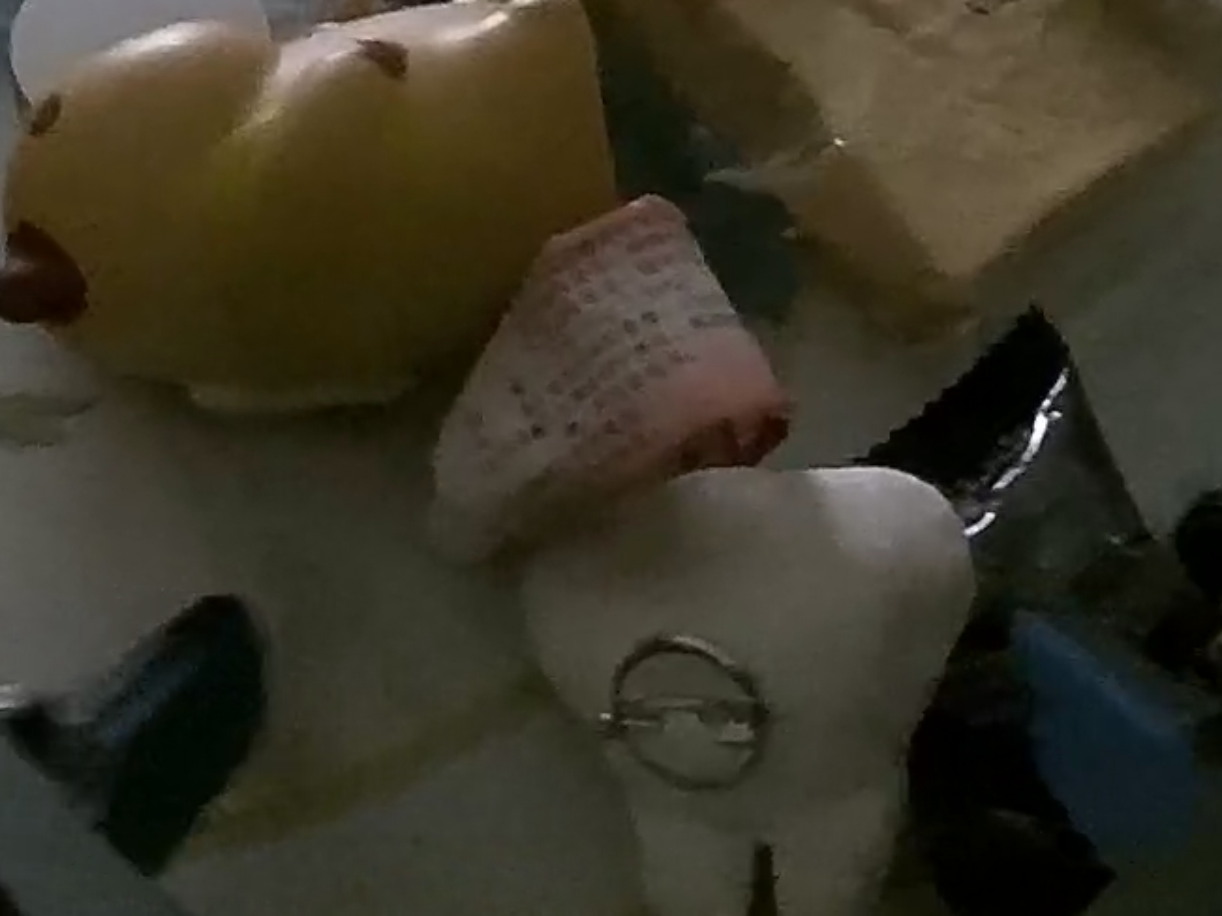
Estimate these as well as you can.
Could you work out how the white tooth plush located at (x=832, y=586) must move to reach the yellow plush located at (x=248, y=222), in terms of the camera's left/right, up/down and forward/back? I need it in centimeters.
6.3 centimetres to the left, 3.9 centimetres up and 0.5 centimetres forward

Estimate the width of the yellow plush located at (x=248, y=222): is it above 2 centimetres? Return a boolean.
True

